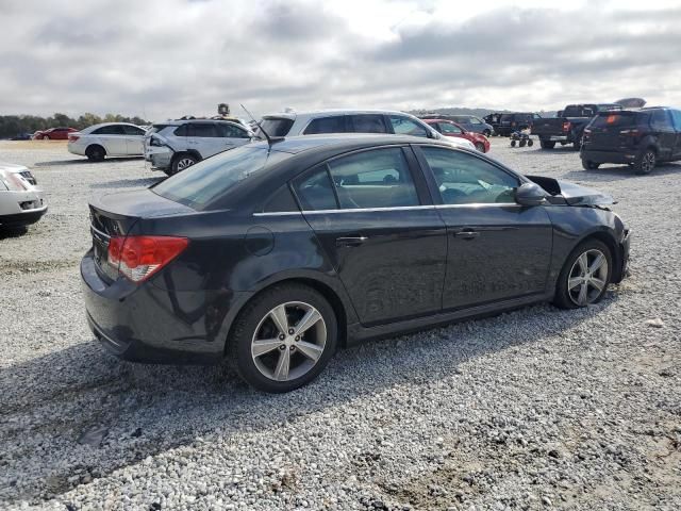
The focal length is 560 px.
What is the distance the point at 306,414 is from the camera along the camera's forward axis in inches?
130

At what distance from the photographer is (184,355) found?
324cm

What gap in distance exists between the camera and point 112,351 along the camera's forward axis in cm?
330

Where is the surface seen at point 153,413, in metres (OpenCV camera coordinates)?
(-1.11, 0.94, 3.32)

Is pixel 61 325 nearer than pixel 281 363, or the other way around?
pixel 281 363

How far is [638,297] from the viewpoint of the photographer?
5223mm

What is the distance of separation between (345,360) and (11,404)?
2.14 m

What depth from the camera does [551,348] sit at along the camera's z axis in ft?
13.6

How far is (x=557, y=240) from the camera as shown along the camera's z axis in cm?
457

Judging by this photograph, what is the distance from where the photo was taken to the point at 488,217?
4.19 metres

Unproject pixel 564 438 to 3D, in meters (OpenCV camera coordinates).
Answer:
(1.22, 0.99, 3.05)

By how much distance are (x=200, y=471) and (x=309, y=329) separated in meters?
1.11

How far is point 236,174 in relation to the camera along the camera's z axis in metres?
3.71

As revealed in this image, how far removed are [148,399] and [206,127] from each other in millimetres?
13464

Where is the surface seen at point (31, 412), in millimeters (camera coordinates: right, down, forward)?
(-1837, 933, 3322)

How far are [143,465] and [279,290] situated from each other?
1187 millimetres

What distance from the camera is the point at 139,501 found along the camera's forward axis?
101 inches

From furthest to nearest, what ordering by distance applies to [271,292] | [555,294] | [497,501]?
[555,294], [271,292], [497,501]

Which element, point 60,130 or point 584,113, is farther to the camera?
point 60,130

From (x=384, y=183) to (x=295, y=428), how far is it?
1750mm

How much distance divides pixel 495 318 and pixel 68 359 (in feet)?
11.0

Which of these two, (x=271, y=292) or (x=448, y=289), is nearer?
(x=271, y=292)

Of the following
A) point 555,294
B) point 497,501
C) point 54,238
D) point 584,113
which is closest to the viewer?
point 497,501
